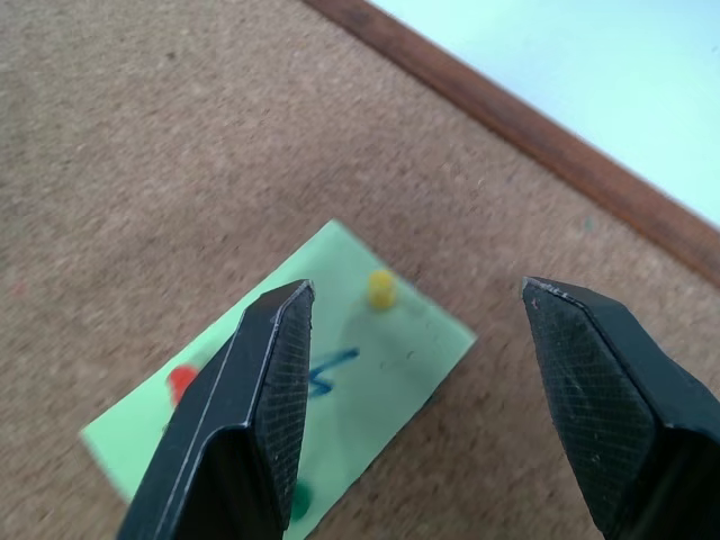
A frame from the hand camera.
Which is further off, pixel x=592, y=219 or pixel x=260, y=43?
Pixel x=260, y=43
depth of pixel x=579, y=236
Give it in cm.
13.7 cm
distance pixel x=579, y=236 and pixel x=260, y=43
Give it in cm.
13.4 cm
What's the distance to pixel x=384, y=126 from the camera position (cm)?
15.2 cm
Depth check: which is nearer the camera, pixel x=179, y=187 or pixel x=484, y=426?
Pixel x=484, y=426
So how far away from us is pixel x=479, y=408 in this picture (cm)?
11.1 cm
